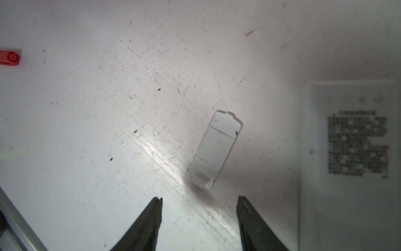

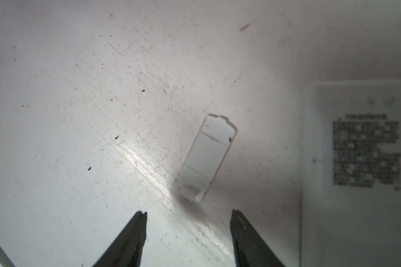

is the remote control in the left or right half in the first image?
right

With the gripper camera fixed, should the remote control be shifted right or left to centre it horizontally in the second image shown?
left

